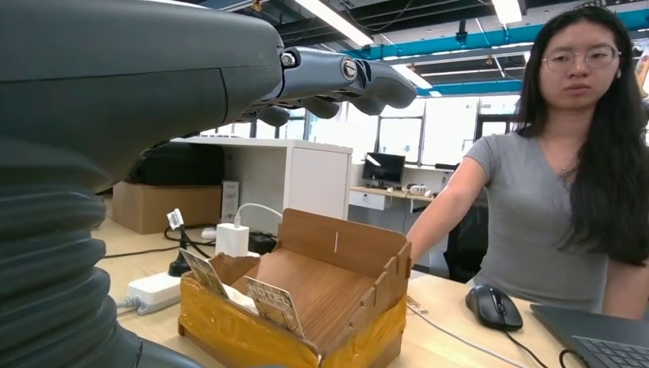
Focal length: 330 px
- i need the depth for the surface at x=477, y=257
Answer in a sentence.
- In this image, the depth of the surface at x=477, y=257 is roughly 104.1 cm.
